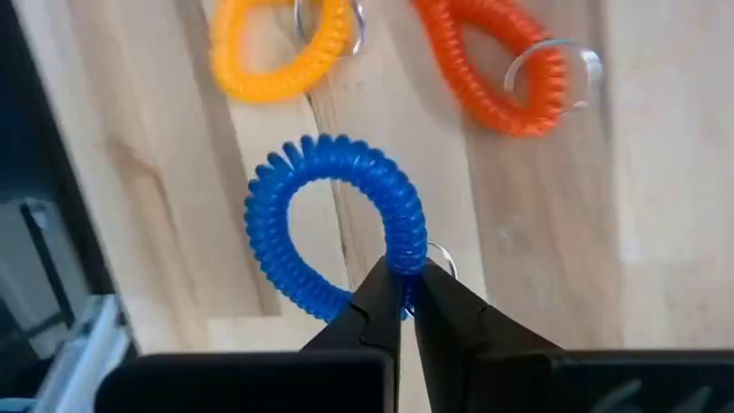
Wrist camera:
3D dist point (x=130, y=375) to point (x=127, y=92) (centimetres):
17
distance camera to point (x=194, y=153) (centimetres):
16
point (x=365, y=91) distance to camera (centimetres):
13
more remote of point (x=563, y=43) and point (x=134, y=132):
point (x=134, y=132)
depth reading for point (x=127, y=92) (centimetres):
17
